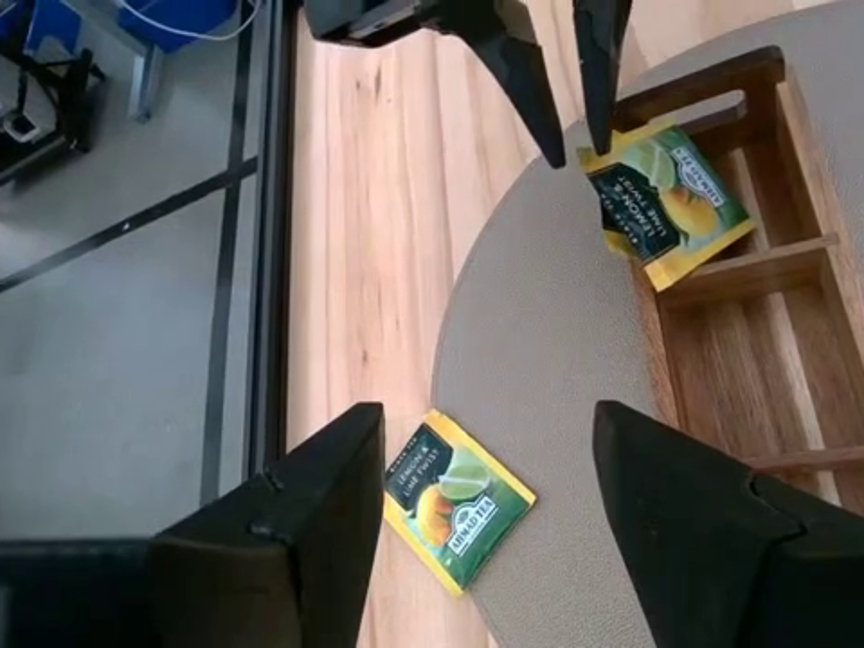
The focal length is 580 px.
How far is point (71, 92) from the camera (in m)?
2.510
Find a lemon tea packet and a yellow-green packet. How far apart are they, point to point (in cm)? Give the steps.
Lemon tea packet: at (677, 218), depth ≈ 24.1 cm
Yellow-green packet: at (458, 501), depth ≈ 30.2 cm
Offset in the image plane ≈ 16.2 cm
Depth offset = 30.2 - 24.1 = 6.1 cm
Distance = sqrt(offset in the image plane^2 + depth offset^2) = sqrt(16.2^2 + 6.1^2) = 17.3 cm
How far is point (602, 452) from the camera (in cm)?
10.1
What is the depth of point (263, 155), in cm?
45.5
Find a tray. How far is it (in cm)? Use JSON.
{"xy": [773, 378], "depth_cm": 24.7}
